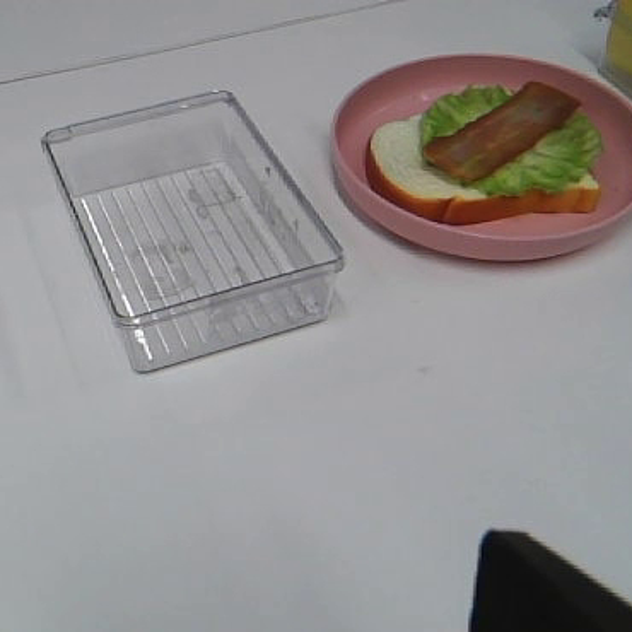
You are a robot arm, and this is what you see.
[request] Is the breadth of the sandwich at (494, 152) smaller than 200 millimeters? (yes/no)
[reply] Yes
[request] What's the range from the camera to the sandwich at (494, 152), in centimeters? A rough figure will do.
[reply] Depth: 55 centimeters.
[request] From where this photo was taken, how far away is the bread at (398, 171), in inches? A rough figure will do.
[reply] Close to 22 inches.
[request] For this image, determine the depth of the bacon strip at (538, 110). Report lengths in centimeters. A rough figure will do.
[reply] Roughly 57 centimeters.
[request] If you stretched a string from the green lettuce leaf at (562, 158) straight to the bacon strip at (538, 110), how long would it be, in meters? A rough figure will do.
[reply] Around 0.05 meters, point to point.
